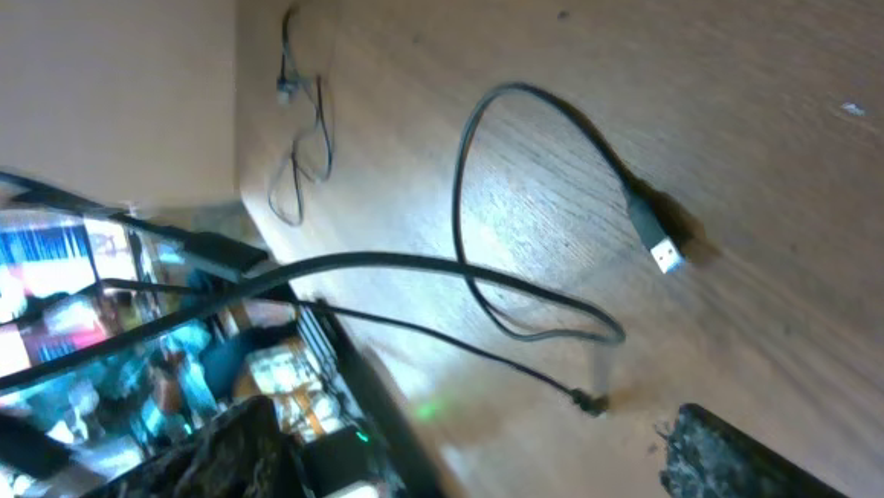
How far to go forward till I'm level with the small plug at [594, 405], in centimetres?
16.2 cm along the approach axis.

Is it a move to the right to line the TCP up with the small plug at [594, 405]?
yes

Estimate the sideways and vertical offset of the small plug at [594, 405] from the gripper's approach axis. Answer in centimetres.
Go 6.9 cm right and 14.4 cm down.

